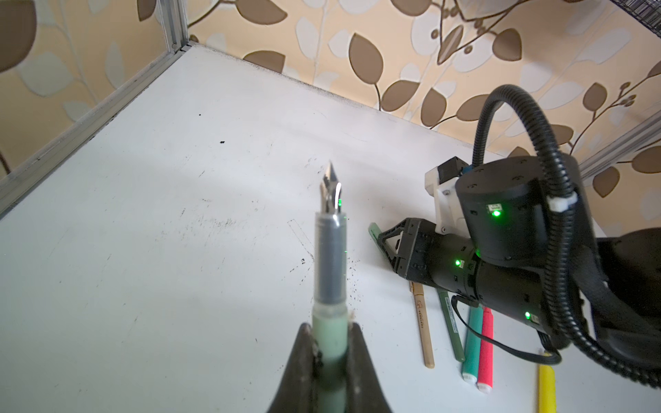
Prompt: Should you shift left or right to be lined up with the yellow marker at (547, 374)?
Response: right

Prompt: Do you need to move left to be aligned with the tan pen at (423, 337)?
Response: Nope

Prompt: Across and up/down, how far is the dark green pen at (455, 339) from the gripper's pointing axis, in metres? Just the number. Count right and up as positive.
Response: (0.164, -0.192)

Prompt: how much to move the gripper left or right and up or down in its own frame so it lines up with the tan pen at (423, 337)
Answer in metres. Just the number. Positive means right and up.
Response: (0.118, -0.181)

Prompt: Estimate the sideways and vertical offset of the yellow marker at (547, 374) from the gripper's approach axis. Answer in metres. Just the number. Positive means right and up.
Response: (0.291, -0.240)

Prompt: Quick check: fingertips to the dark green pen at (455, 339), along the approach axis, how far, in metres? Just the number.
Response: 0.131

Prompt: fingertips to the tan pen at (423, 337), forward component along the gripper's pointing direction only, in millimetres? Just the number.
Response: 126

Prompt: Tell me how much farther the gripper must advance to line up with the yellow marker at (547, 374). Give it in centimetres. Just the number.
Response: 11.6

